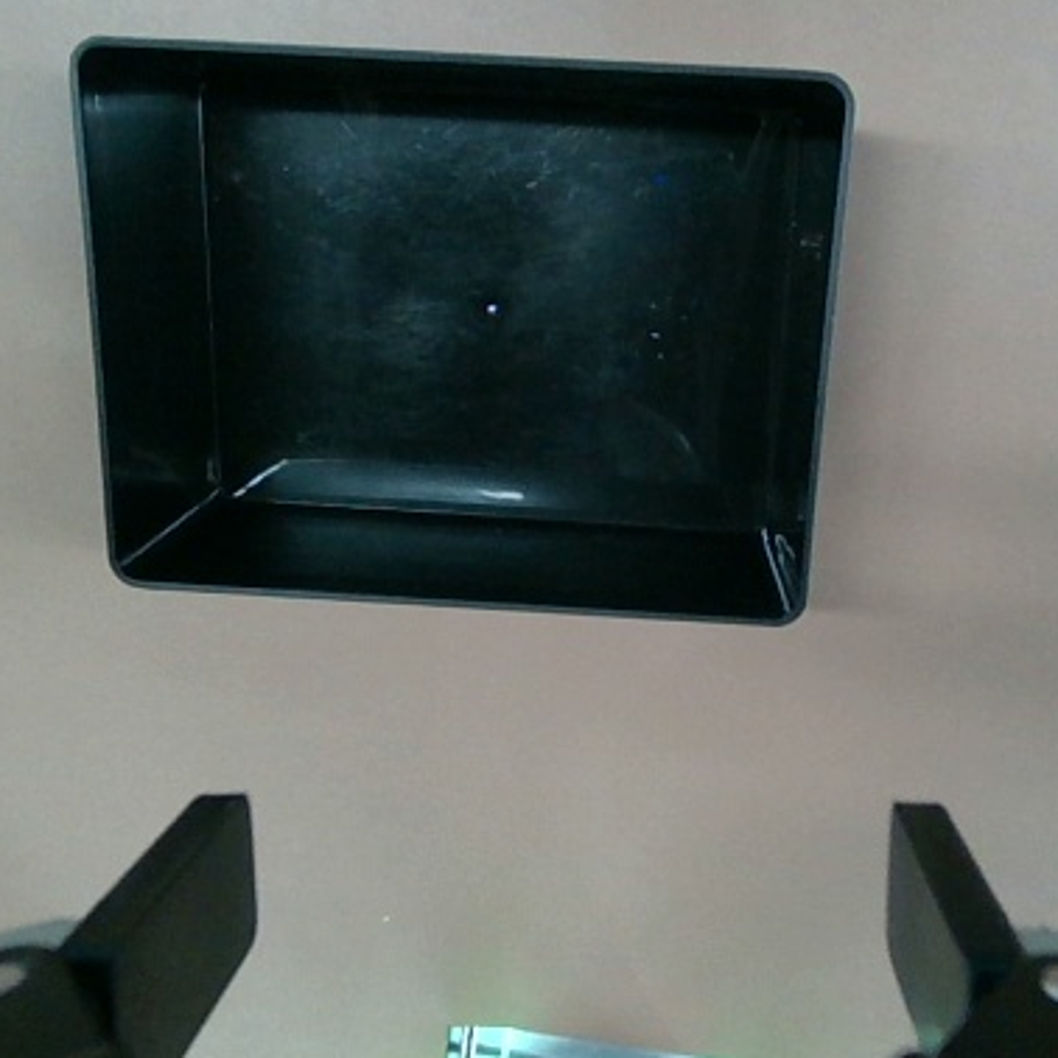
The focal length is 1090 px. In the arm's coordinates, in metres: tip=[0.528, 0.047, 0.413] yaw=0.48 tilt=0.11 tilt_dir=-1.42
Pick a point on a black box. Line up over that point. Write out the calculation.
Black box: pixel (466, 563)
Spot straight below the gripper: (652, 374)
Error right in the image ≈ -0.092 m
Error up in the image ≈ -0.083 m
Image right, in the arm's axes = (cos(yaw), sin(yaw)) = (cos(0.48), sin(0.48)) = (0.887, 0.462)
Image up, in the arm's axes = (-sin(yaw), cos(yaw)) = (-0.462, 0.887)
Move = error right · image right + error up · image up = -0.092 · (0.887, 0.462) + (-0.083) · (-0.462, 0.887) = (-0.043, -0.116) m
Target = tip + move = (0.528, 0.047) + (-0.043, -0.116) = (0.485, -0.069) m
Distance to move = √((-0.043)² + (-0.116)²) = 0.124 m
Already lined up (within 0.02 m)? 0.124 ≥ 0.02, so no
